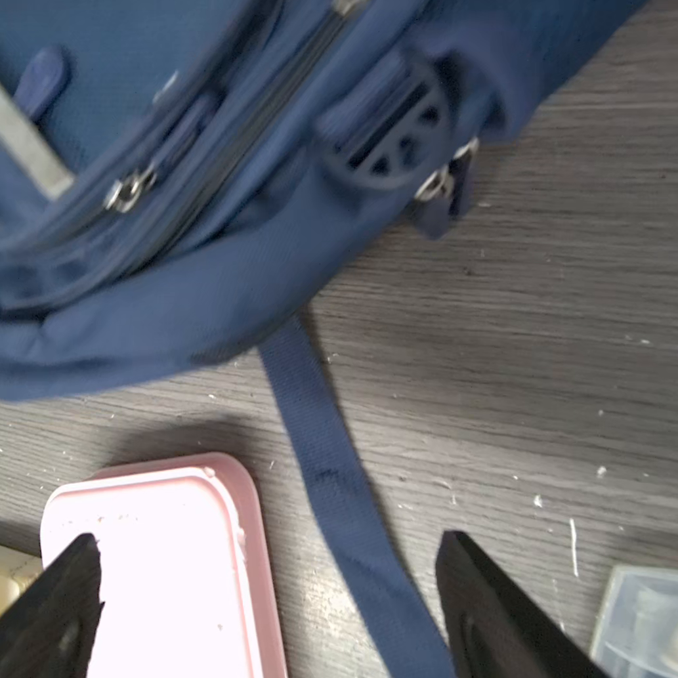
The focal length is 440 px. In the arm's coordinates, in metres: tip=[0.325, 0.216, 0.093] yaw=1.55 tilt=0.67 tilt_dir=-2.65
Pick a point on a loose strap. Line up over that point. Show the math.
Loose strap: at (325, 450)
Spot straight below the gripper: (359, 468)
Offset right in the picture ≈ -0.013 m
Offset up in the picture ≈ 0.006 m
Picture right, in the arm's axes = (cos(yaw), sin(yaw)) = (cos(1.55), sin(1.55)) = (0.021, 1.000)
Picture up, in the arm's axes = (-sin(yaw), cos(yaw)) = (-1.000, 0.021)
Move = offset right × picture right + offset up × picture up = -0.013 × (0.021, 1.000) + 0.006 × (-1.000, 0.021) = (-0.006, -0.013) m
Target = tip + move = (0.325, 0.216) + (-0.006, -0.013) = (0.319, 0.203) m
Distance to move = √((-0.006)² + (-0.013)²) = 0.014 m
Already lined up (within 0.02 m)? 0.014 < 0.02, so yes
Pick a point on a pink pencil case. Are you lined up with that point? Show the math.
Pink pencil case: at (161, 573)
Spot straight below the gripper: (359, 468)
Offset right in the picture ≈ -0.065 m
Offset up in the picture ≈ -0.033 m
Picture right, in the arm's axes = (cos(yaw), sin(yaw)) = (cos(1.55), sin(1.55)) = (0.021, 1.000)
Picture up, in the arm's axes = (-sin(yaw), cos(yaw)) = (-1.000, 0.021)
Move = offset right × picture right + offset up × picture up = -0.065 × (0.021, 1.000) + (-0.033) × (-1.000, 0.021) = (0.032, -0.066) m
Target = tip + move = (0.325, 0.216) + (0.032, -0.066) = (0.357, 0.150) m
Distance to move = √(0.032² + (-0.066)²) = 0.073 m
Lined up (within 0.02 m)? 0.073 ≥ 0.02, so no
